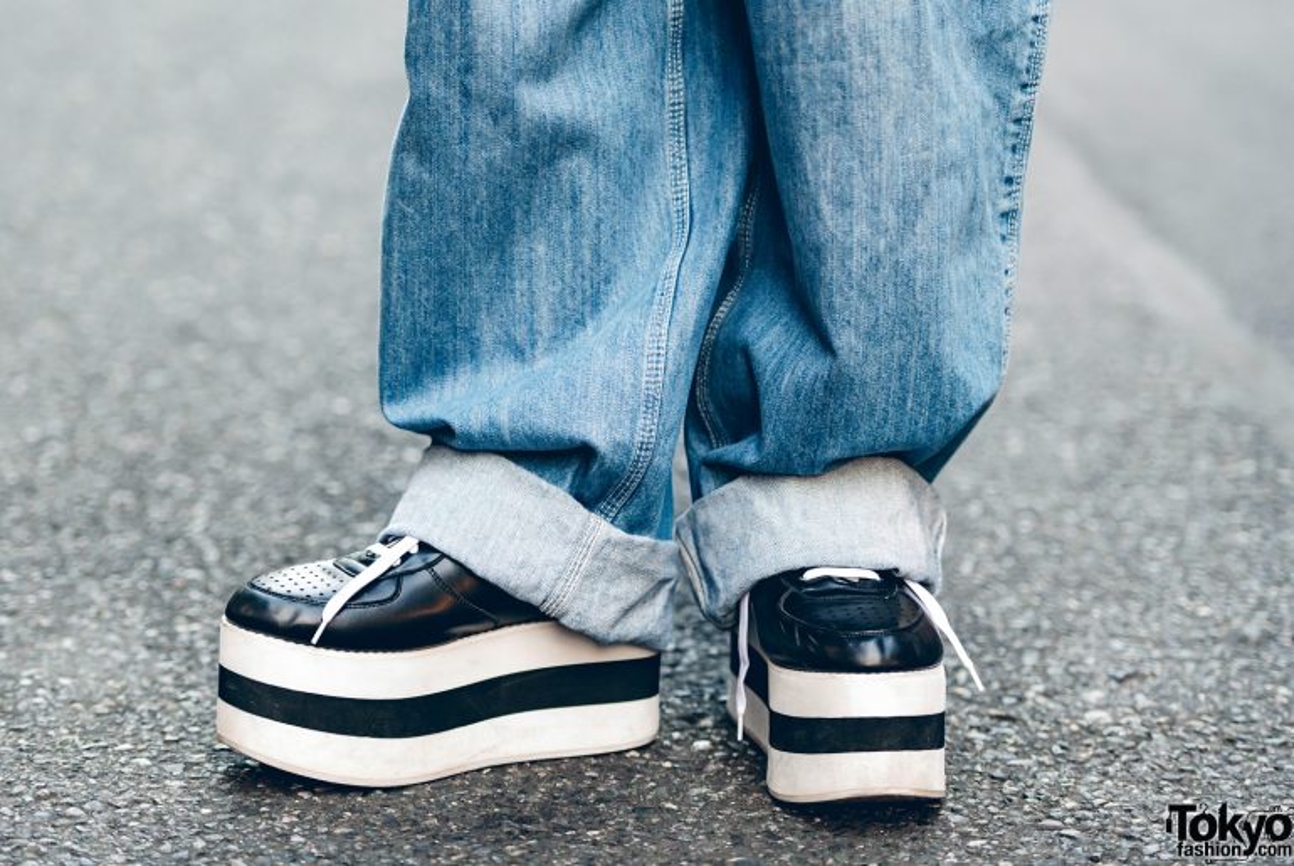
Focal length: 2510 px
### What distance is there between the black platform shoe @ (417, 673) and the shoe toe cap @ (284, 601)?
approx. 0.3 ft

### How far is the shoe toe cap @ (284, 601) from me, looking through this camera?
approx. 4.7 ft

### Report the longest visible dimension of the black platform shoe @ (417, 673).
approx. 0.8 ft

